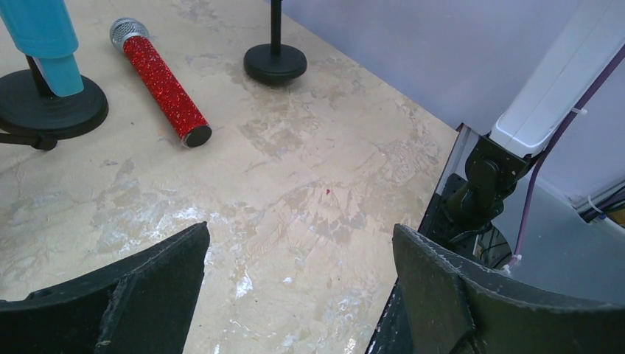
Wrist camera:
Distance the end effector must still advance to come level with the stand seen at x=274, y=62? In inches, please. 16.3 inches
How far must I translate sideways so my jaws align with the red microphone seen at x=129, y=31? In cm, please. left by 25.3 centimeters
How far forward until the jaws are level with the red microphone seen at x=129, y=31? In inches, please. 14.4 inches
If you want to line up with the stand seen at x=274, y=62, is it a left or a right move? left
